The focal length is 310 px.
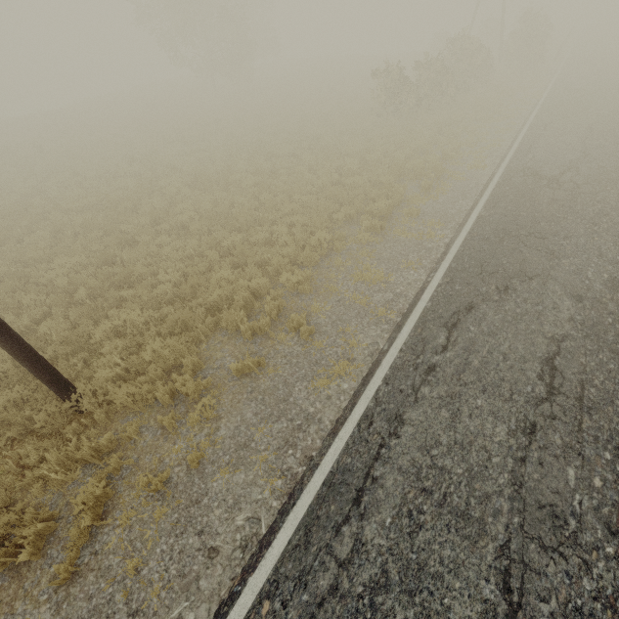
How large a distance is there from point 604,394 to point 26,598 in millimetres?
8614

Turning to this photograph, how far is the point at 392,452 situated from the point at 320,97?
28.7 metres

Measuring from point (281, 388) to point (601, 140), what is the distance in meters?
16.3

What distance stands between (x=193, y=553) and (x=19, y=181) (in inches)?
803

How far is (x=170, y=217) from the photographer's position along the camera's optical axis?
11.1 meters

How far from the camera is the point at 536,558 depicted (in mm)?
3600

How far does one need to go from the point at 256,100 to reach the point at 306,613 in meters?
31.3

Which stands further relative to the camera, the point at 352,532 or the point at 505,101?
the point at 505,101

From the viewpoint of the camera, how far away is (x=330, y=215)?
35.7ft

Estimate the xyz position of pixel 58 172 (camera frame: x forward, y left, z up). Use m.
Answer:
(16.48, 13.28, 7.23)

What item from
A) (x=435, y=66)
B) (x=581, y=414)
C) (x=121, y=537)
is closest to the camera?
(x=121, y=537)

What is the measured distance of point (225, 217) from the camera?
11.7 metres

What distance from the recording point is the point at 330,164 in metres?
13.5

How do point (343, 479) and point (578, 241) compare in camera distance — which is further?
point (578, 241)

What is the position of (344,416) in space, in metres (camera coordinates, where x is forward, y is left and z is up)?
(5.27, -0.59, -1.79)

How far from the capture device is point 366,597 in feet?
11.6

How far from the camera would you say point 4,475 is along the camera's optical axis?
5.40 meters

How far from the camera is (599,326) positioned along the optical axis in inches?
232

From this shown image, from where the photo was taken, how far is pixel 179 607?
380 centimetres

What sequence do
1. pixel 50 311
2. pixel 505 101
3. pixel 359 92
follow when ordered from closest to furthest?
pixel 50 311 → pixel 505 101 → pixel 359 92

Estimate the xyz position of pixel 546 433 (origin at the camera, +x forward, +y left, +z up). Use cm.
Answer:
(458, -346, -181)
